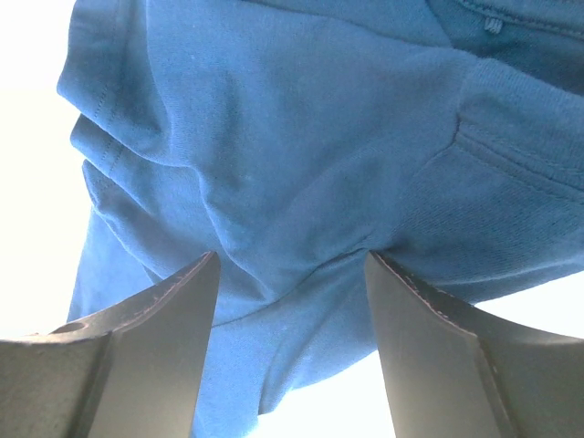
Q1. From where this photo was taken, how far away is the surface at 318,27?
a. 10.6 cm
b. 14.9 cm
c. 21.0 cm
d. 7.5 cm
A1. b

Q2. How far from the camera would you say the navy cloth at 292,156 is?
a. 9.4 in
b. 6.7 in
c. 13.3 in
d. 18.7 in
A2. b

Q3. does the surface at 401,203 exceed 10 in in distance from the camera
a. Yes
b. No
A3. b

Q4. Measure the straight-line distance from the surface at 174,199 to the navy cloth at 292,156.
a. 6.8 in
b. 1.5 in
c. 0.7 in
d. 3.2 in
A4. d

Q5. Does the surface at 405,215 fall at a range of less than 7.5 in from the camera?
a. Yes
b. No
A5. a

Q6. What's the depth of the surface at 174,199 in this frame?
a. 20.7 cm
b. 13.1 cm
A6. a

